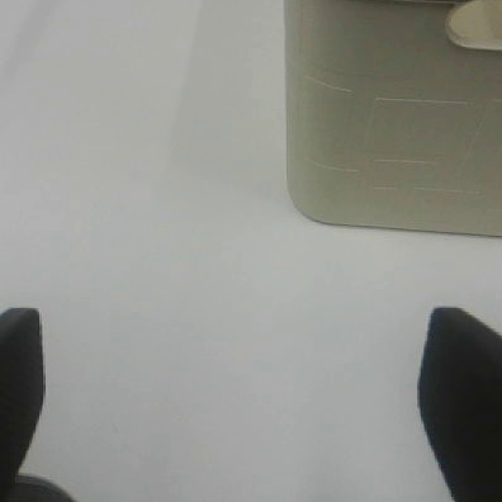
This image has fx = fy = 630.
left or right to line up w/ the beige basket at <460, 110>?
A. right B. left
A.
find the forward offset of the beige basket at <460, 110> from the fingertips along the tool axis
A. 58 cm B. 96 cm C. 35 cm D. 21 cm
D.
